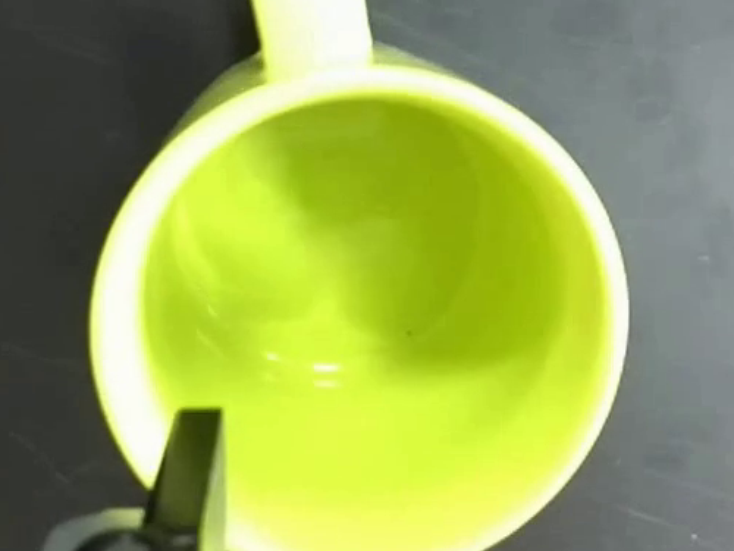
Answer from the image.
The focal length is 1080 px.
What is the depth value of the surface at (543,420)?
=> Roughly 19.0 centimeters.
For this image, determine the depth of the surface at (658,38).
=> Roughly 25.8 centimeters.
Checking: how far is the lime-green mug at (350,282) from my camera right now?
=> Roughly 25.6 centimeters.
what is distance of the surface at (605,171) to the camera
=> Roughly 26.6 centimeters.
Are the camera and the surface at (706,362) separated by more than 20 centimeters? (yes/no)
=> Yes.
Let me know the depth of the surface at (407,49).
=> Roughly 25.4 centimeters.
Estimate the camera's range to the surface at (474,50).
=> Roughly 25.6 centimeters.
